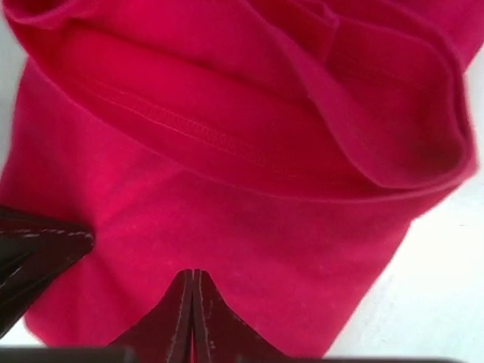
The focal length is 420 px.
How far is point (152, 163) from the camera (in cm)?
24.1
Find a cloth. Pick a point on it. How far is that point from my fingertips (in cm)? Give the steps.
Where the fingertips would meet: pixel (196, 281), depth: about 14.9 cm
Cloth: pixel (257, 217), depth: about 23.6 cm
Ahead = object depth - fingertip depth = 23.6 - 14.9 = 8.7 cm
Right of the fingertips: about 3.3 cm
Down from the fingertips: about -2.5 cm
Distance = sqrt(ahead^2 + right^2 + down^2) = sqrt(8.7^2 + 3.3^2 + (-2.5)^2) = 9.6 cm
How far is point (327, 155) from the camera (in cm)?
22.1
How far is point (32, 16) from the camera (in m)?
0.22
